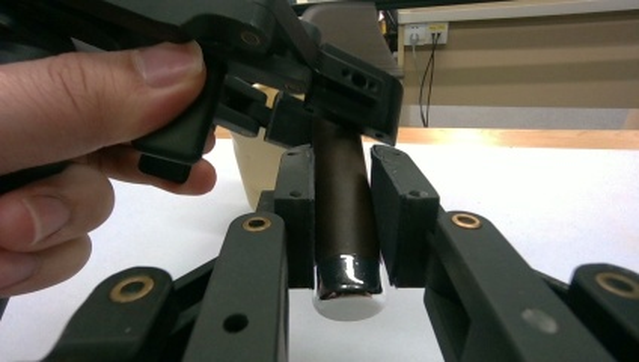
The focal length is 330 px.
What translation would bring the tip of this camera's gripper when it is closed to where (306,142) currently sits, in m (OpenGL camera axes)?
(-0.014, 0.024, -0.040)

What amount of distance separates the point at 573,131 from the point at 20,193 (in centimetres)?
56.1

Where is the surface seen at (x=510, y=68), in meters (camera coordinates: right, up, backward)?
(0.815, 0.478, -1.388)

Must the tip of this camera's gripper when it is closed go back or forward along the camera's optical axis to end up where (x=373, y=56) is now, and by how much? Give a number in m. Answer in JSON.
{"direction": "forward", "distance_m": 0.064}

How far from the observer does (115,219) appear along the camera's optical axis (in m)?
0.335

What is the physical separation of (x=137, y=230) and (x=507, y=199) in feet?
1.142

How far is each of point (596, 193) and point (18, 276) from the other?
389 mm

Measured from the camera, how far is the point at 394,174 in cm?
8.6

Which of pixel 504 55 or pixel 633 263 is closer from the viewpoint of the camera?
pixel 633 263

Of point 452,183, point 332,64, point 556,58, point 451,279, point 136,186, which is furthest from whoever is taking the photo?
point 556,58

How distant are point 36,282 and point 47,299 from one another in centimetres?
19.9

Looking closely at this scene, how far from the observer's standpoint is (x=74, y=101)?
0.260 ft

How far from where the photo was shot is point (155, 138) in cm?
10.0

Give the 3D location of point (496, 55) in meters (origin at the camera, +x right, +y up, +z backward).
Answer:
(0.752, 0.532, -1.378)

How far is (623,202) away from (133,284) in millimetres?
364

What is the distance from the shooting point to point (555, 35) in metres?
1.289

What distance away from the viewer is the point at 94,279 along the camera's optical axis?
26.2 cm

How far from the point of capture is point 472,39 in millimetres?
1379

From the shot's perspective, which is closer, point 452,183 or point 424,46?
point 452,183

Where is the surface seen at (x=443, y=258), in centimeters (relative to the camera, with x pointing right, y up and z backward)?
(2.7, -1.7, -7.0)

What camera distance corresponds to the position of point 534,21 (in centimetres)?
128.8

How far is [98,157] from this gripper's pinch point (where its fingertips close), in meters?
0.105

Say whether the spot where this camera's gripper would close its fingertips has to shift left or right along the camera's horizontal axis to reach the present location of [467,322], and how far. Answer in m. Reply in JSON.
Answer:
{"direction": "right", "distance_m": 0.022}

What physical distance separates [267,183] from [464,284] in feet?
0.746

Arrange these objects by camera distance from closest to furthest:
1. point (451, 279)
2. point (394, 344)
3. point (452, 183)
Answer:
point (451, 279), point (394, 344), point (452, 183)

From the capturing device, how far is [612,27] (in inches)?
48.42

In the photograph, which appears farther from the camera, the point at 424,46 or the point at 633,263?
the point at 424,46
